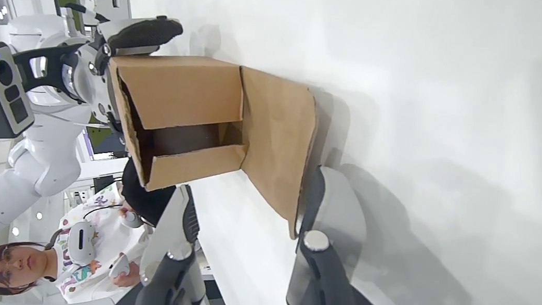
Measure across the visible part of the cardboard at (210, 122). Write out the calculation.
Actual size ≈ 8.2 cm
Edge pixels: (194, 179), (228, 63)
Apparent size = √((228 - 194)² + (179 - 63)²) = 121 px
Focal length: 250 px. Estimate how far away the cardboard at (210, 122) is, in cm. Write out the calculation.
Distance from the camera = focal length × actual size / apparent size = 250 × 8.2 / 121 = 16.9 cm
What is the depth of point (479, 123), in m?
0.06
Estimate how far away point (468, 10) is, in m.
0.06
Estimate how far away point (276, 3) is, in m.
0.13
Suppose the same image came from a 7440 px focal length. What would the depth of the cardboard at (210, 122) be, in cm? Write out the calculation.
Distance from the camera = focal length × actual size / apparent size = 7440 × 8.2 / 121 = 504.2 cm
